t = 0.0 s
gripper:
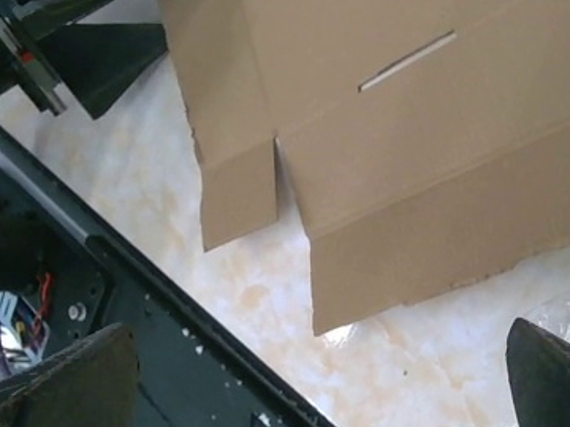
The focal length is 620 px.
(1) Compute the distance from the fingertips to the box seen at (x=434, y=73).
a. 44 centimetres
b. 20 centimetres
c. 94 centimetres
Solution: b. 20 centimetres
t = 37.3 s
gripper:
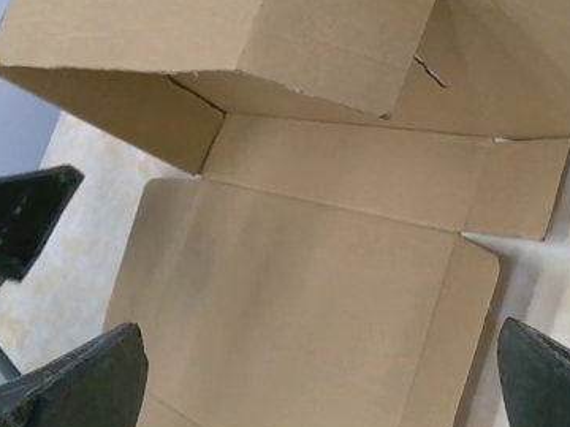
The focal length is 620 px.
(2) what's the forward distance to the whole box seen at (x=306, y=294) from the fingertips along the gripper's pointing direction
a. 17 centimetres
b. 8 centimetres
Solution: a. 17 centimetres
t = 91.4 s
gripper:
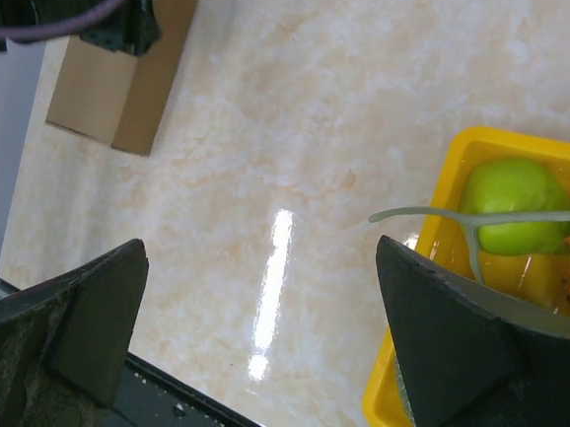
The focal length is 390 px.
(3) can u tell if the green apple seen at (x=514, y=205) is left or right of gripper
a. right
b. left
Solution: a. right
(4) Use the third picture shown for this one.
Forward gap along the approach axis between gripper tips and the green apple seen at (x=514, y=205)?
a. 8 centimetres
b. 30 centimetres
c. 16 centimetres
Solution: a. 8 centimetres
